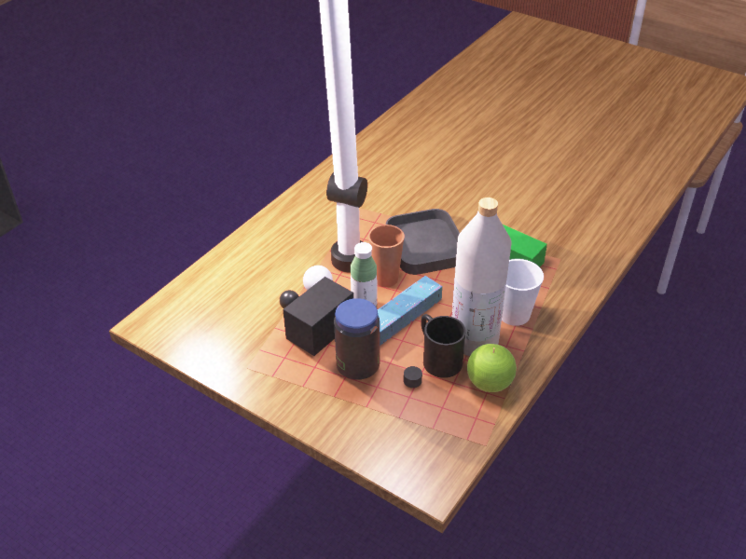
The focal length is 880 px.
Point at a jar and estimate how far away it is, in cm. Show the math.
Pixel: (357, 338)
Opposite edges: (356, 298), (356, 379)
Size in the image = 379 - 298 = 81 px
True size ~ 14.4 cm
Distance = focal length * true size / size in the image = 880 * 14.4 / 81 = 156.4 cm
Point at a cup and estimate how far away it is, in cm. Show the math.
Pixel: (520, 298)
Opposite edges: (519, 324), (527, 261)
Size in the image = sqrt((527 - 519)**2 + (324 - 261)**2) = 64 px
True size ~ 11.6 cm
Distance = focal length * true size / size in the image = 880 * 11.6 / 64 = 159.5 cm
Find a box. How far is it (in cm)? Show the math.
Pixel: (314, 315)
Opposite edges: (296, 343), (334, 282)
Size in the image = sqrt((334 - 296)**2 + (343 - 282)**2) = 72 px
True size ~ 13.2 cm
Distance = focal length * true size / size in the image = 880 * 13.2 / 72 = 161.3 cm
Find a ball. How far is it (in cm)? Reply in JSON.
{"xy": [287, 297], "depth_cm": 163.3}
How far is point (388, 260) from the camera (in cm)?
164.9
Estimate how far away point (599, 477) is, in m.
2.369
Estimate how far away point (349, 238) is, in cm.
169.4
